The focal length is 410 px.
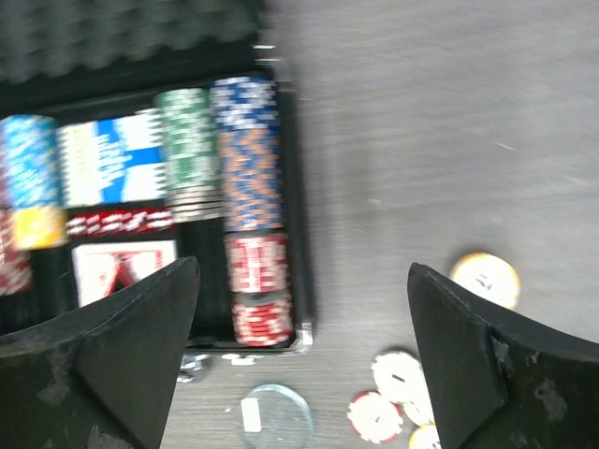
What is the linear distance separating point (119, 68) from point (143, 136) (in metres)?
0.05

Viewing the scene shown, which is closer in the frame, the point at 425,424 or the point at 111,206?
the point at 425,424

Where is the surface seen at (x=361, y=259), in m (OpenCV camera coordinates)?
(0.046, 0.026, 0.301)

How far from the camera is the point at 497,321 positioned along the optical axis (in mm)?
89

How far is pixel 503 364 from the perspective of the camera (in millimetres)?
77

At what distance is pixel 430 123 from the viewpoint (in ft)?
0.92

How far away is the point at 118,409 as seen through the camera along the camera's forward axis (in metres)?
0.09

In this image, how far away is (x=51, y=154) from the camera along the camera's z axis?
1.075 ft

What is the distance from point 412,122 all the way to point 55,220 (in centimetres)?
28.8

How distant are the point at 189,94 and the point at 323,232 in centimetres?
13.6

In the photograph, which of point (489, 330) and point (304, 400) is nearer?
point (489, 330)

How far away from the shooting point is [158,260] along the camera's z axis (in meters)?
0.32

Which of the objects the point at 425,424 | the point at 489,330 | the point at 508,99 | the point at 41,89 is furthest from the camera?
the point at 41,89

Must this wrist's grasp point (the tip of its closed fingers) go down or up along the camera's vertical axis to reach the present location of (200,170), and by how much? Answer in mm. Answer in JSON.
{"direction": "up", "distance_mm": 55}

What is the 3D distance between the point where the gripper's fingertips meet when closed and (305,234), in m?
0.15

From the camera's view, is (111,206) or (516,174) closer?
(516,174)

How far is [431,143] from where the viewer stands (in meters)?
0.28

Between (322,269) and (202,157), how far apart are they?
0.12m

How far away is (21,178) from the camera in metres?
0.32

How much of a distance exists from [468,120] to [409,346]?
16.7 cm

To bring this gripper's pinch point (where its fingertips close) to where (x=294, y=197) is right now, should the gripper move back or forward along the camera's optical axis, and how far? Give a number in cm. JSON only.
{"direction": "forward", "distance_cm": 12.8}

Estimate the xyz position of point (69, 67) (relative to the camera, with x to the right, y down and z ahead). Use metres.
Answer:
(-0.169, -0.115, 0.299)

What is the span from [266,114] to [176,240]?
4.70 inches

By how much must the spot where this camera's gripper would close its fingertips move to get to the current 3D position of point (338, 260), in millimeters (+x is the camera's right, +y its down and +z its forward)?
(29, 10, 156)

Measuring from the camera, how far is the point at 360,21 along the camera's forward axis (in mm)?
288

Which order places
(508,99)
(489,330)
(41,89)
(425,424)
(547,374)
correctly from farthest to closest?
(41,89), (425,424), (508,99), (489,330), (547,374)

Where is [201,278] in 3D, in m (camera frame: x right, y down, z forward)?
(-0.076, 0.042, 0.317)
